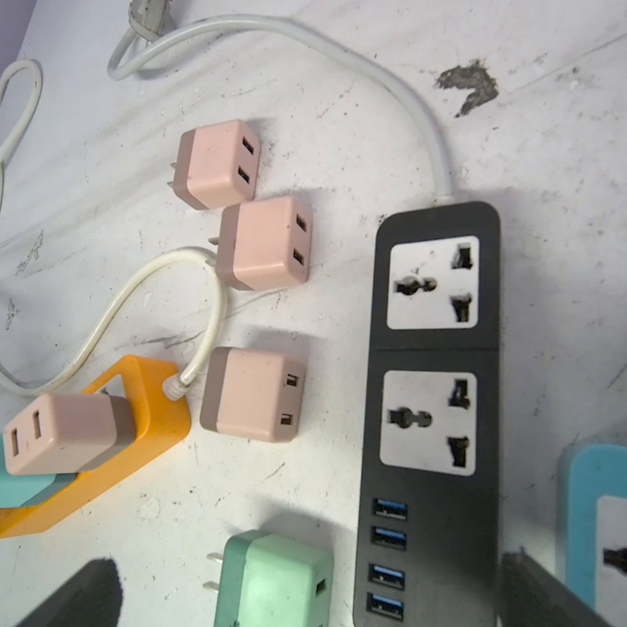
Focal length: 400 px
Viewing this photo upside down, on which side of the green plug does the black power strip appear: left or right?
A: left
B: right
A
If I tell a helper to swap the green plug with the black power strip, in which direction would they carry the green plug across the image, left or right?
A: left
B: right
B
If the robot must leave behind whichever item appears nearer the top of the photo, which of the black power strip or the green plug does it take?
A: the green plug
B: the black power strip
A
